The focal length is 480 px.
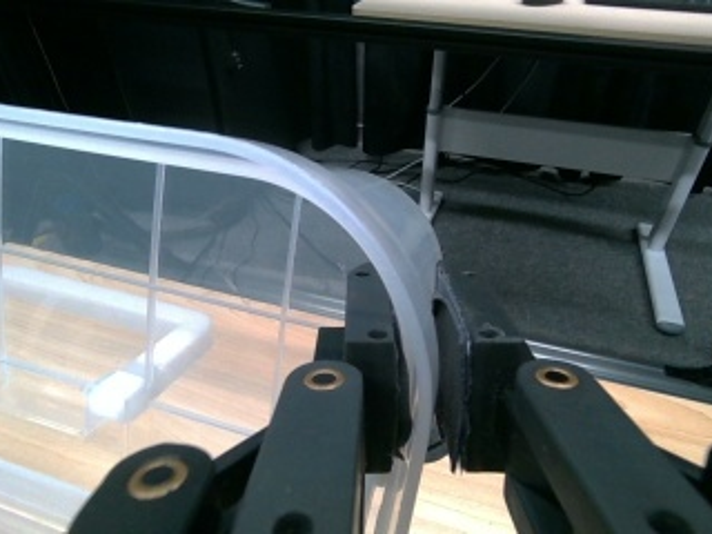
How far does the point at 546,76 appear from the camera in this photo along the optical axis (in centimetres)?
163.1

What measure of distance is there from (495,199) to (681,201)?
2.004 feet

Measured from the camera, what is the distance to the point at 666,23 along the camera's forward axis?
906 mm

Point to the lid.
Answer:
[381, 223]

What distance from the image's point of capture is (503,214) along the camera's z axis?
5.676 feet

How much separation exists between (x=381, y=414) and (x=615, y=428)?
3.5 centimetres

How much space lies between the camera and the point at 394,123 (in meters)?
2.003

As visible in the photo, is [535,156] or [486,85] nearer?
[535,156]

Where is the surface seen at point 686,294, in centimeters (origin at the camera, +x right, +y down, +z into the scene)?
(98.0, 8.2, 138.9)

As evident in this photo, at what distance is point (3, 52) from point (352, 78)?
3.910ft

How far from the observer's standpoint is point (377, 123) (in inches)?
79.58

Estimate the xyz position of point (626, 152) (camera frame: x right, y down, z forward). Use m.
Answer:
(0.808, -0.342, 1.409)

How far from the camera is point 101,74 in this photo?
4.565 ft

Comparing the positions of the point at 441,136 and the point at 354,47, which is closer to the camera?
the point at 441,136

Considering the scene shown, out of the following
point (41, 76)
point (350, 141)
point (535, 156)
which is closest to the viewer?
point (41, 76)

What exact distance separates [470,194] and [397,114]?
462 mm

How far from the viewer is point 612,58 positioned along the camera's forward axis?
33.01 inches

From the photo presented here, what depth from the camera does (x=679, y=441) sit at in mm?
324
